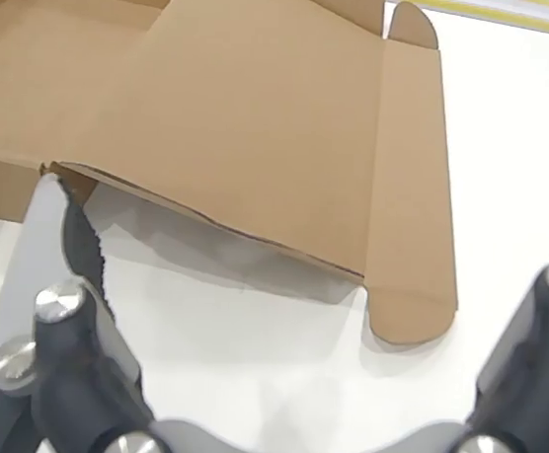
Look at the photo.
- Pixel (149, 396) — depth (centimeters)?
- Estimated at 27.7 centimeters.
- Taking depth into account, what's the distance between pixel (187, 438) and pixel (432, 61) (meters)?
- Around 0.489 meters, point to point.
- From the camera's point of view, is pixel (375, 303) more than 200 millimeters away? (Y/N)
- Y.
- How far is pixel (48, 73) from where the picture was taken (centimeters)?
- Around 41.3 centimeters.
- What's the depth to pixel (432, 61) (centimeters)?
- About 47.4 centimeters.
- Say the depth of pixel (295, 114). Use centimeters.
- Roughly 36.6 centimeters.
